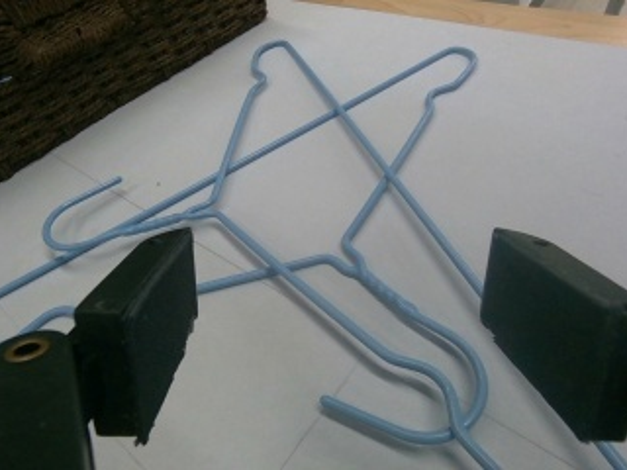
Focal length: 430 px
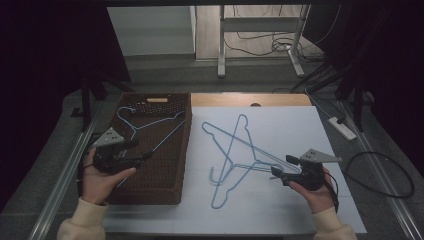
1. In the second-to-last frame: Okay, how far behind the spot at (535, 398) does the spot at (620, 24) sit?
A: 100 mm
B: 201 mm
B
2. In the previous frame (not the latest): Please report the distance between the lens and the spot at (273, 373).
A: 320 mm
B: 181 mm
B
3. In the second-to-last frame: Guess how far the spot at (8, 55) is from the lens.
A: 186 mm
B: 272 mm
B
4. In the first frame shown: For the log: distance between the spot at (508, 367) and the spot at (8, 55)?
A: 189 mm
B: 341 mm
B
